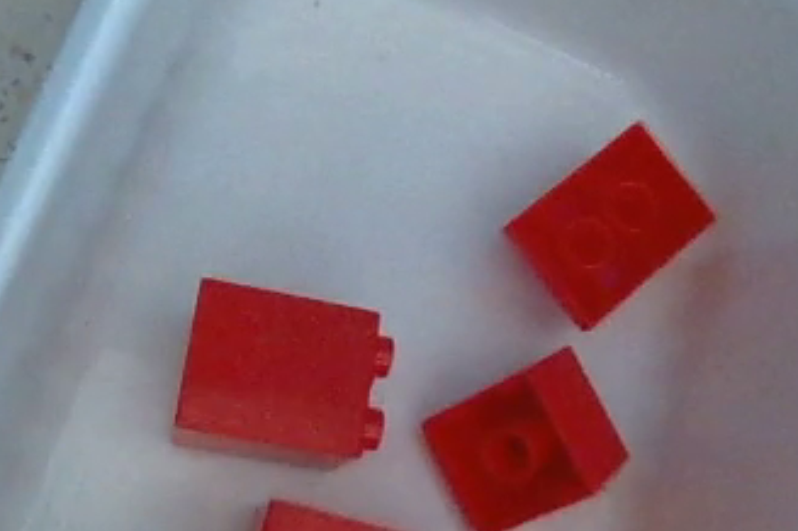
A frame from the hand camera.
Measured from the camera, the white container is 0.24 m away.
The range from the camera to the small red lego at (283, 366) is 0.20 m.
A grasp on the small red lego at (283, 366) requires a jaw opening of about 0.04 m.
